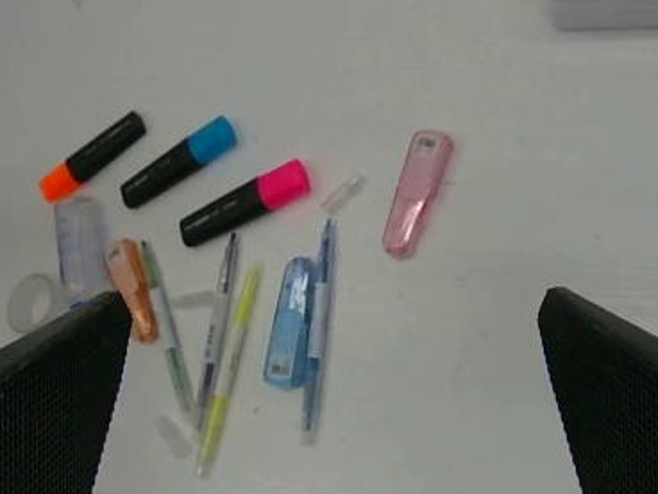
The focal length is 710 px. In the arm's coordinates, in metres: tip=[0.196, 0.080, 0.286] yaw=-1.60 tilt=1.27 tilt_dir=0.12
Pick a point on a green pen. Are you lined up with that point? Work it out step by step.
Green pen: at (177, 373)
Spot straight below the gripper: (563, 393)
Error right in the image ≈ -0.257 m
Error up in the image ≈ 0.023 m
Image right, in the arm's axes = (cos(yaw), sin(yaw)) = (cos(-1.60), sin(-1.60)) = (-0.029, -1.000)
Image up, in the arm's axes = (-sin(yaw), cos(yaw)) = (1.000, -0.029)
Move = error right · image right + error up · image up = -0.257 · (-0.029, -1.000) + 0.023 · (1.000, -0.029) = (0.030, 0.256) m
Target = tip + move = (0.196, 0.080) + (0.030, 0.256) = (0.226, 0.336) m
Length of the move = √(0.030² + 0.256²) = 0.258 m
Lined up (within 0.02 m)? 0.258 ≥ 0.02, so no
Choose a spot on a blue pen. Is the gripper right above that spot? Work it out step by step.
Blue pen: at (324, 274)
Spot straight below the gripper: (563, 393)
Error right in the image ≈ -0.144 m
Error up in the image ≈ 0.082 m
Image right, in the arm's axes = (cos(yaw), sin(yaw)) = (cos(-1.60), sin(-1.60)) = (-0.029, -1.000)
Image up, in the arm's axes = (-sin(yaw), cos(yaw)) = (1.000, -0.029)
Move = error right · image right + error up · image up = -0.144 · (-0.029, -1.000) + 0.082 · (1.000, -0.029) = (0.086, 0.142) m
Target = tip + move = (0.196, 0.080) + (0.086, 0.142) = (0.282, 0.222) m
Length of the move = √(0.086² + 0.142²) = 0.166 m
Lined up (within 0.02 m)? 0.166 ≥ 0.02, so no
